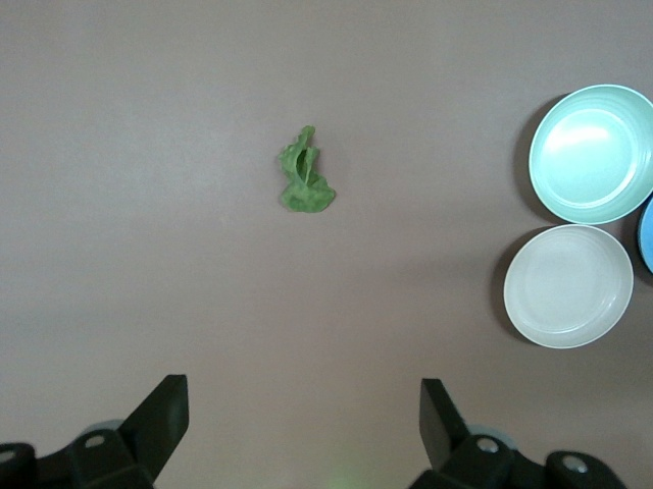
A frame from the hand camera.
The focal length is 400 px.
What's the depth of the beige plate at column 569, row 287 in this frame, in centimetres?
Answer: Around 62.0 centimetres.
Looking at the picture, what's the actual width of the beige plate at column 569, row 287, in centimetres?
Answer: Around 19.9 centimetres.
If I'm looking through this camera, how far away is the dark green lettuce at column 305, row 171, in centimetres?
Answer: Around 56.4 centimetres.
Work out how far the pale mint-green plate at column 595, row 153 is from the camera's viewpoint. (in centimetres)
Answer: Around 58.3 centimetres.
